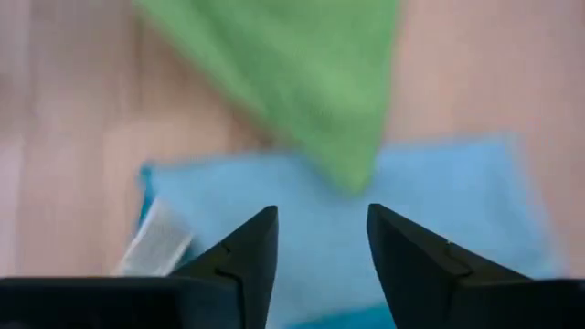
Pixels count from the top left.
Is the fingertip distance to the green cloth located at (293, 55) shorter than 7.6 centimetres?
nope
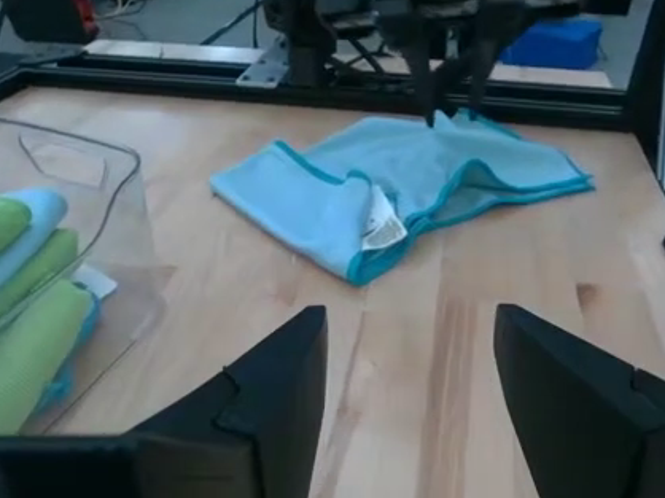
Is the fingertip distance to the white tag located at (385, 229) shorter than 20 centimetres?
nope
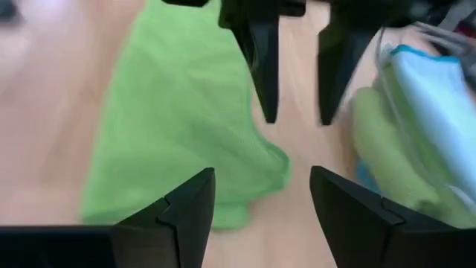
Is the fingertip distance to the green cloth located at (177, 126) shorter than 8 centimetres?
nope
